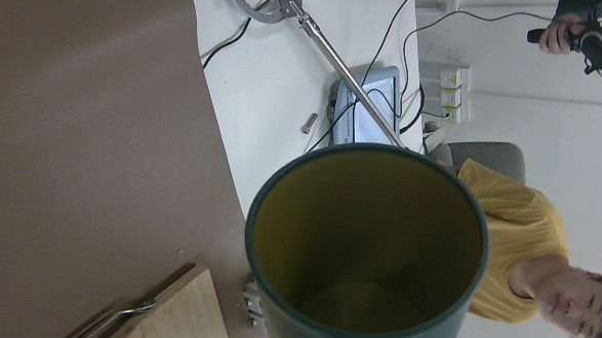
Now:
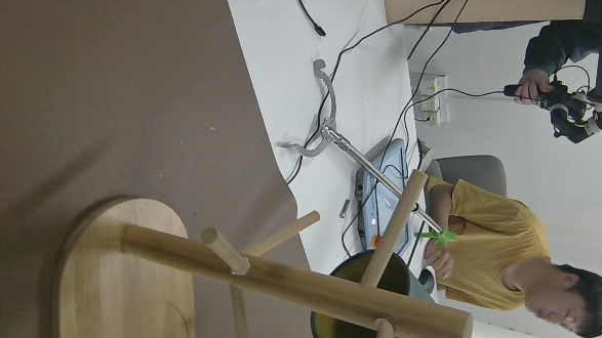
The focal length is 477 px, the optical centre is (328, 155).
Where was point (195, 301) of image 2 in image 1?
out of view
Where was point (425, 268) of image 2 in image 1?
hidden
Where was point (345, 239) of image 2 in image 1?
hidden
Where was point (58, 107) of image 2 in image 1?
out of view
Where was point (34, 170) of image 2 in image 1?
out of view
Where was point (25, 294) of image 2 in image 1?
out of view
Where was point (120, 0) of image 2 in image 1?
out of view
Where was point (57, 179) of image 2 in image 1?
out of view
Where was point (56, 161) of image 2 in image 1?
out of view
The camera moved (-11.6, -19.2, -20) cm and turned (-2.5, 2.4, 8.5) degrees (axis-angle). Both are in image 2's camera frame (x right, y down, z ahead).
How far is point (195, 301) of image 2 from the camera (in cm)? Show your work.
Match in image 1: out of view, so can't triangulate
Estimated depth ≈ 48.9 cm
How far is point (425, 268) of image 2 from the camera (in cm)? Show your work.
Match in image 1: hidden, so can't triangulate
Estimated depth ≈ 150.4 cm
